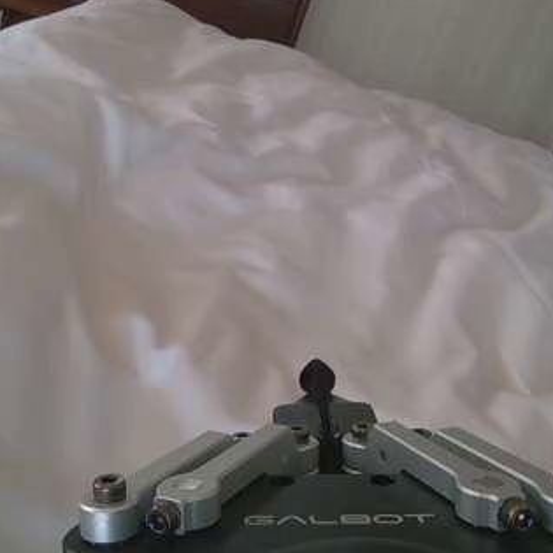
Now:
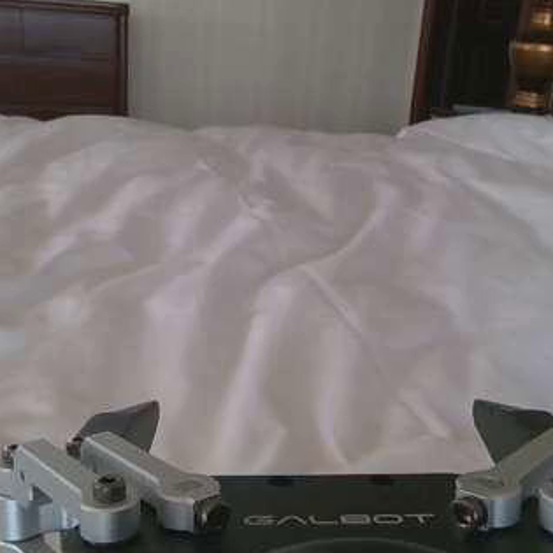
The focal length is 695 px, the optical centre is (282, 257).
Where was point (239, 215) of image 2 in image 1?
[423, 171]
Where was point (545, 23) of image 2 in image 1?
out of view
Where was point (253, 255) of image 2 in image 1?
[440, 207]
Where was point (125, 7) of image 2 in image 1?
out of view
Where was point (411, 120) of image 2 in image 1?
out of view
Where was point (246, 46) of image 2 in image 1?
[421, 27]
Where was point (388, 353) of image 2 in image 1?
out of view
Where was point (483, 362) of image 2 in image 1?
out of view
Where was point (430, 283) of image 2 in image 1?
out of view
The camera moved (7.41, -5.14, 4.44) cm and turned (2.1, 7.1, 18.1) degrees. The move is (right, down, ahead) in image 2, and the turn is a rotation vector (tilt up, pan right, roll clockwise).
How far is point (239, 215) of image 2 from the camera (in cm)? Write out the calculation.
Match in image 1: (423, 171)
Lens distortion: small
Corrected for the turn = (423, 171) rotated by (-2.1, -7.1, -18.1) degrees = (307, 172)
Shift in x = 307 − 239 = 68 px
Pixels from centre = 307 − 282 = 25 px
Depth = (focal length × move right − pixels from centre × move ahead) / shift = (695 × 7.41 − 25 × 4.44) / 68 = (5149.95 − 111) / 68 = 5038.95 / 68 = 74.1 cm
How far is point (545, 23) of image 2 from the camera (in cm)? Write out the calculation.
Match in image 1: out of view, so can't triangulate
Depth ≈ 239.5 cm
